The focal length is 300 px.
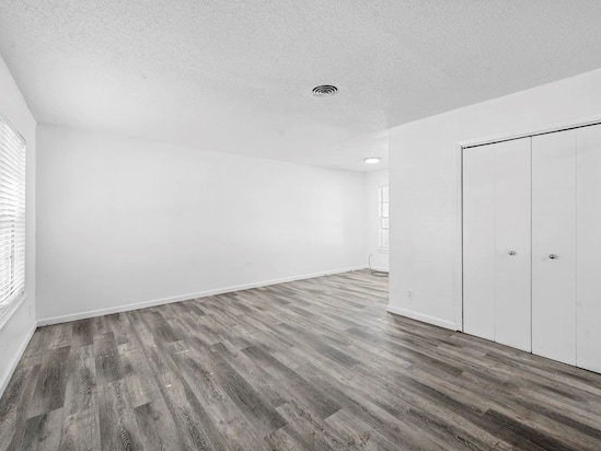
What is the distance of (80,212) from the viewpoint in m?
4.23

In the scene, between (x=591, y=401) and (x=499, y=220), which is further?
(x=499, y=220)

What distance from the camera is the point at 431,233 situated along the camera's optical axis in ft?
12.0

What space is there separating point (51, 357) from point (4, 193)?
63.5 inches

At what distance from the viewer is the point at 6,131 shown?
2.67 m

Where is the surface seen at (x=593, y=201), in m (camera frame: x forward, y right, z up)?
(2.47, 2.53, 0.20)

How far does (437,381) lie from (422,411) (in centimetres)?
45

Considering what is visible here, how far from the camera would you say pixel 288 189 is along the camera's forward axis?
6403mm

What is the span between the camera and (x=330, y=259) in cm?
719

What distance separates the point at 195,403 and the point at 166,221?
3287 millimetres

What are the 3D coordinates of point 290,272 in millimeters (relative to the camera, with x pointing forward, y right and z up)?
(6458, -199, -996)

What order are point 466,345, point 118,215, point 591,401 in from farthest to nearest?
point 118,215 → point 466,345 → point 591,401

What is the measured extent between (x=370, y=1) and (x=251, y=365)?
2.93 m

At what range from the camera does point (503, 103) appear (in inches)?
119

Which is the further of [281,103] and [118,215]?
[118,215]

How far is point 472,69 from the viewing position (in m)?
2.49

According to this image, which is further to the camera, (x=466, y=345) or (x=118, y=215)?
(x=118, y=215)

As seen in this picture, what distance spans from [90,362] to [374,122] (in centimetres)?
404

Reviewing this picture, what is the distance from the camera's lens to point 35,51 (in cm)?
233

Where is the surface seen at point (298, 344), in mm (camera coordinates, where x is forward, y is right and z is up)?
(3201, -17, -1262)

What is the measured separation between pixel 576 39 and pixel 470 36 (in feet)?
2.54

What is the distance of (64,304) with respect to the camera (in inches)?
162

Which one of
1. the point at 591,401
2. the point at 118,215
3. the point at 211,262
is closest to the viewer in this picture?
the point at 591,401
